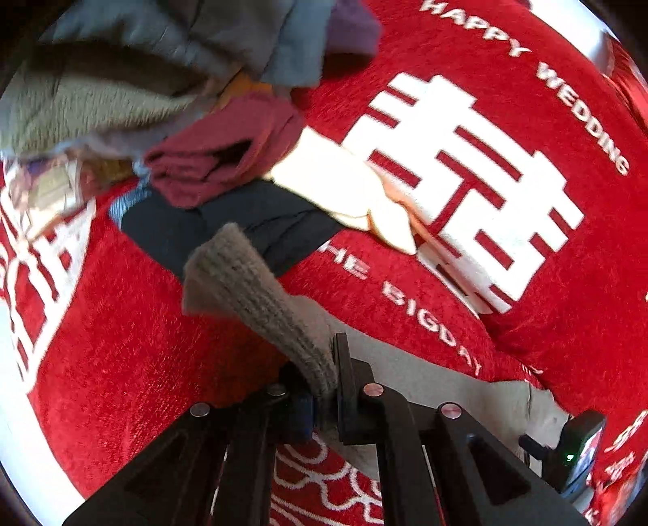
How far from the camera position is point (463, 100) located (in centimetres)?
25.9

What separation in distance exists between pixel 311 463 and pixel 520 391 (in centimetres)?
37.8

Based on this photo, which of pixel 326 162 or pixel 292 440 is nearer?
pixel 292 440

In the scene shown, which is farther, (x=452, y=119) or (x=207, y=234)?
(x=452, y=119)

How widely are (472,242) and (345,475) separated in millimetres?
325

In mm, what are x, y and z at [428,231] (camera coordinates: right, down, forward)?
(149, -64, 336)

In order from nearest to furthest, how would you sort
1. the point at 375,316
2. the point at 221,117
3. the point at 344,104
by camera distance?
1. the point at 221,117
2. the point at 375,316
3. the point at 344,104

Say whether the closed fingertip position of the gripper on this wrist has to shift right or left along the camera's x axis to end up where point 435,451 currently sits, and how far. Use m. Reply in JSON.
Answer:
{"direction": "right", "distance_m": 0.034}

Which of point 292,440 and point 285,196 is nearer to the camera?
point 292,440

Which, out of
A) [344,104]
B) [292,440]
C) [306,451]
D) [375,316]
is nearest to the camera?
[292,440]

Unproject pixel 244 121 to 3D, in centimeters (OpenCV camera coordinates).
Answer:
(-7.1, -13.7, 18.2)

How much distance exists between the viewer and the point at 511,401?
0.27 meters

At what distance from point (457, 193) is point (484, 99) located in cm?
16.8

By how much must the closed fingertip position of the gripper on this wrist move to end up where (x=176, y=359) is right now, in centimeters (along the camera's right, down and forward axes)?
(-10.1, 2.2, 1.2)

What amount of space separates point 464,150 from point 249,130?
288mm

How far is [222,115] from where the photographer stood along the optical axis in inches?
7.01

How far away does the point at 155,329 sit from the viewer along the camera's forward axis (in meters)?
0.15

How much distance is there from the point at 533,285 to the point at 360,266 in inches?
11.50

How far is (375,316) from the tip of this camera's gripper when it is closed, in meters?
0.13

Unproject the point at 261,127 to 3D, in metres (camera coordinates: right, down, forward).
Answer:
(-0.056, -0.130, 0.185)

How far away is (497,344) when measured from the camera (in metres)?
0.37

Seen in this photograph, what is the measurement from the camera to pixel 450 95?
26.4 centimetres

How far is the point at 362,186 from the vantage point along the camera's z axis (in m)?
0.31

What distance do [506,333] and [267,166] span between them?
0.45m

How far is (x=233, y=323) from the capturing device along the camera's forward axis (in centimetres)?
17.1

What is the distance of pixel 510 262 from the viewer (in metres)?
0.30

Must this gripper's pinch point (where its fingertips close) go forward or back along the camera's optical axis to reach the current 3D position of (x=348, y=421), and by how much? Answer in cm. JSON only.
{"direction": "back", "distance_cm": 6.4}
